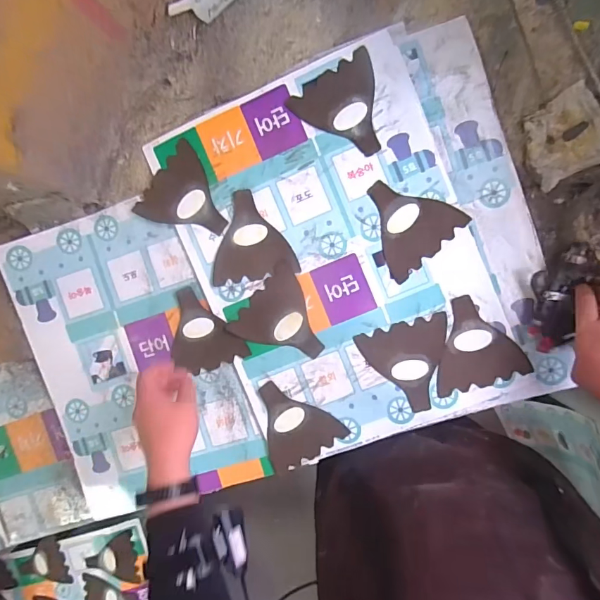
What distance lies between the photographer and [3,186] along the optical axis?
53.6 centimetres

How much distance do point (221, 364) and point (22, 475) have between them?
1.304ft

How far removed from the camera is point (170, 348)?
2.093 ft

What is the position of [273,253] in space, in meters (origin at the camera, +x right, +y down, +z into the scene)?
(-0.037, -0.066, 0.595)

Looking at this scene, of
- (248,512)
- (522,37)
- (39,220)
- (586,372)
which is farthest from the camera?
(248,512)

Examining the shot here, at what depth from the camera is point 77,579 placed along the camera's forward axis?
0.984m

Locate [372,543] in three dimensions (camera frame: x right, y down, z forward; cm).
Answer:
(7.6, 25.5, 44.3)

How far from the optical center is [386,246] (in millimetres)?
576

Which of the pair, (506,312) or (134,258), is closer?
(506,312)

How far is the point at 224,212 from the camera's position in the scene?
59.8 cm

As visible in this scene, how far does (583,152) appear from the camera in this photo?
0.534m

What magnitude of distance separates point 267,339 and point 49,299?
34.6 cm

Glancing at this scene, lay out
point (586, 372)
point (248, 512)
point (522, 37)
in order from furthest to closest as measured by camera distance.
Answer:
point (248, 512)
point (522, 37)
point (586, 372)

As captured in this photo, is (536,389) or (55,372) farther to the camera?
(55,372)

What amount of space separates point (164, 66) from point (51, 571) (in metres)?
1.123

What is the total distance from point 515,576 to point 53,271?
0.685m

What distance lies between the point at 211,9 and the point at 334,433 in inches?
23.93

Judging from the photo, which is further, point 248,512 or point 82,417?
point 248,512

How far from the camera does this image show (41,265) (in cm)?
64.3

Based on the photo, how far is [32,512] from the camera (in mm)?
698

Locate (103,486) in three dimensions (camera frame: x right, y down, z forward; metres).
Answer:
(-0.310, 0.296, 0.668)

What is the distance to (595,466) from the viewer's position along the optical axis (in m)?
0.918

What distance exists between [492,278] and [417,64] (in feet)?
0.995
